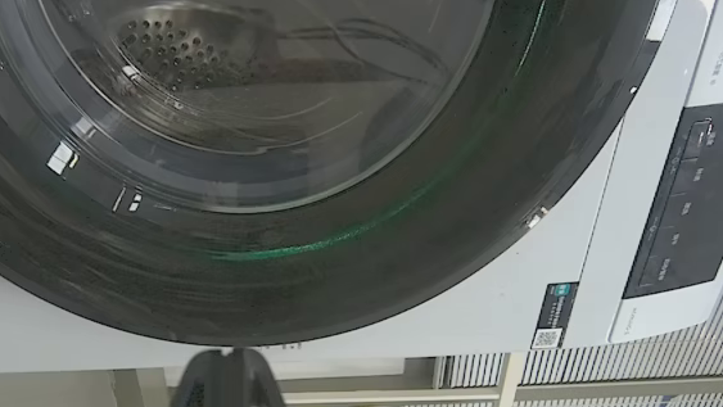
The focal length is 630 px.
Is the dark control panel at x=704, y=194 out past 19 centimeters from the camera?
yes
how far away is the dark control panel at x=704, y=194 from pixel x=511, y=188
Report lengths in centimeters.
The straight-line distance between pixel x=511, y=188 and the dark control panel at x=704, y=194 is 16.3 centimeters.
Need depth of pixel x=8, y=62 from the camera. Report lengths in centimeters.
The range from the camera to pixel x=8, y=62 is 34.8 centimeters.
